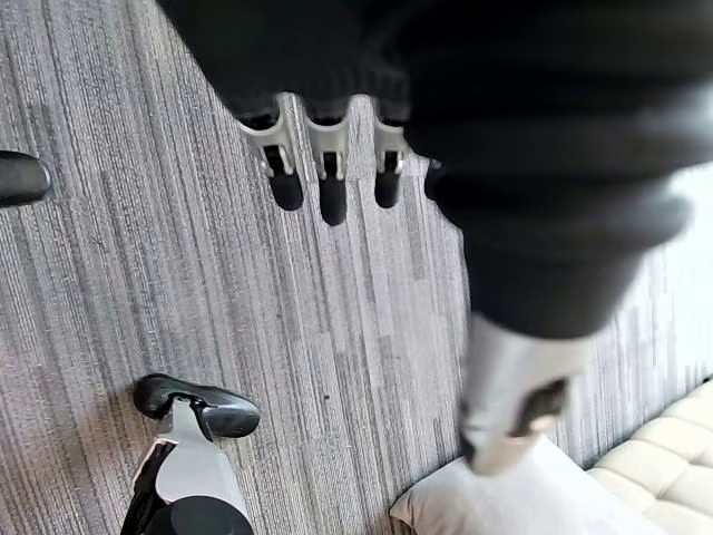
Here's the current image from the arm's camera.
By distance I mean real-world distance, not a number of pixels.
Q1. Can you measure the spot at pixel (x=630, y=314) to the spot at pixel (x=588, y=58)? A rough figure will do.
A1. approx 146 centimetres

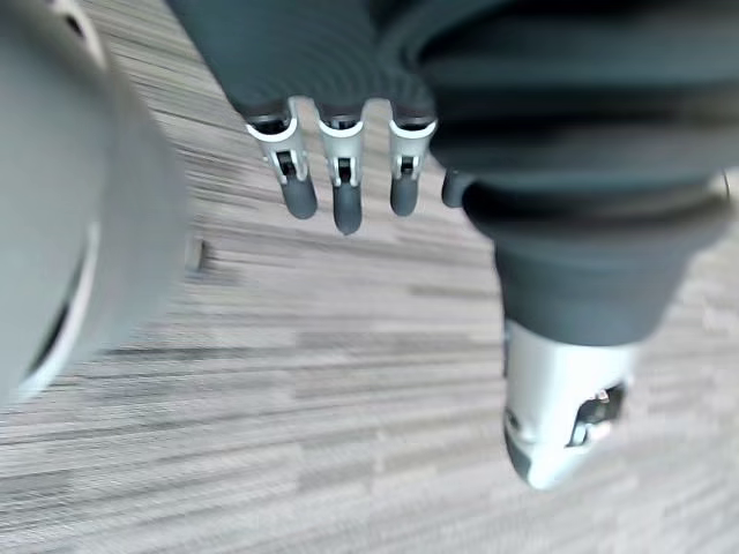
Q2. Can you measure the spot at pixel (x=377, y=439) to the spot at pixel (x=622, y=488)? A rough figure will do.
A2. approx 113 centimetres

